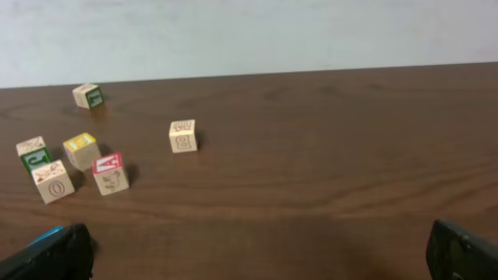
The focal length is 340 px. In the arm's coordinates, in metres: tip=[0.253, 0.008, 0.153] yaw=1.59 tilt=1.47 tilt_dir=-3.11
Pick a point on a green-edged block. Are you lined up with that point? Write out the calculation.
Green-edged block: pixel (38, 158)
Going straight down, the gripper lands: below the image
Offset right in the image: about -0.271 m
Offset up in the image: about 0.260 m
Image right, in the arm's axes = (cos(yaw), sin(yaw)) = (cos(1.59), sin(1.59)) = (-0.019, 1.000)
Image up, in the arm's axes = (-sin(yaw), cos(yaw)) = (-1.000, -0.019)
Move = offset right * image right + offset up * image up = -0.271 * (-0.019, 1.000) + 0.260 * (-1.000, -0.019) = (-0.255, -0.276) m
Goal = tip + move = (0.253, 0.008) + (-0.255, -0.276) = (-0.002, -0.268) m
Distance to move = sqrt((-0.255)^2 + (-0.276)^2) = 0.376 m
Lined up (within 0.02 m)? 0.376 >= 0.02, so no
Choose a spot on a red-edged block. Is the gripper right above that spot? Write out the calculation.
Red-edged block: pixel (110, 162)
Going straight down, the gripper lands: below the image
Offset right in the image: about -0.167 m
Offset up in the image: about 0.229 m
Image right, in the arm's axes = (cos(yaw), sin(yaw)) = (cos(1.59), sin(1.59)) = (-0.019, 1.000)
Image up, in the arm's axes = (-sin(yaw), cos(yaw)) = (-1.000, -0.019)
Move = offset right * image right + offset up * image up = -0.167 * (-0.019, 1.000) + 0.229 * (-1.000, -0.019) = (-0.226, -0.171) m
Goal = tip + move = (0.253, 0.008) + (-0.226, -0.171) = (0.027, -0.163) m
Distance to move = sqrt((-0.226)^2 + (-0.171)^2) = 0.283 m
Lined up (within 0.02 m)? 0.283 >= 0.02, so no
